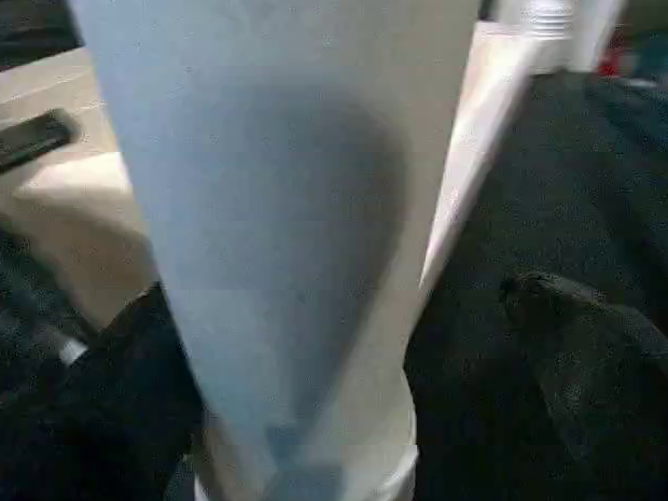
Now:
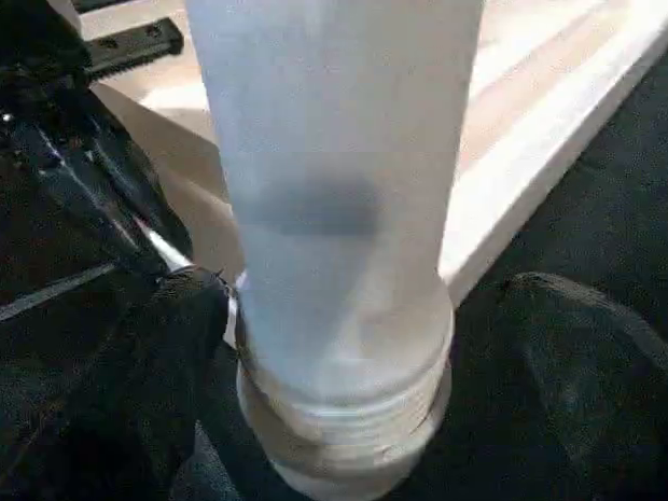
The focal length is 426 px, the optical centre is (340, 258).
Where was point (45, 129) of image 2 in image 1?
out of view
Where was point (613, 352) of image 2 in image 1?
on the gripper
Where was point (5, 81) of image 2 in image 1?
out of view
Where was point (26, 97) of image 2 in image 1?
out of view
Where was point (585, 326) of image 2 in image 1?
on the gripper
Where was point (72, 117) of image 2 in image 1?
out of view
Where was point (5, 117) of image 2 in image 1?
out of view
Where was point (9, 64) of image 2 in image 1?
out of view
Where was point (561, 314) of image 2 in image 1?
on the gripper
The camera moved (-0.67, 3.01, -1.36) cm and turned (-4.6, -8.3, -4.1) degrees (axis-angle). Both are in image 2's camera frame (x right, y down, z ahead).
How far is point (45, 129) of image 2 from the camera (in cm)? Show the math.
Same point in image 1: out of view, so can't triangulate
Depth by eye ≈ 17.2 cm
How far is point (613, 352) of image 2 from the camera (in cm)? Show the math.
Same point in image 1: it moves with the camera, so can't triangulate
Depth by eye ≈ 6.9 cm
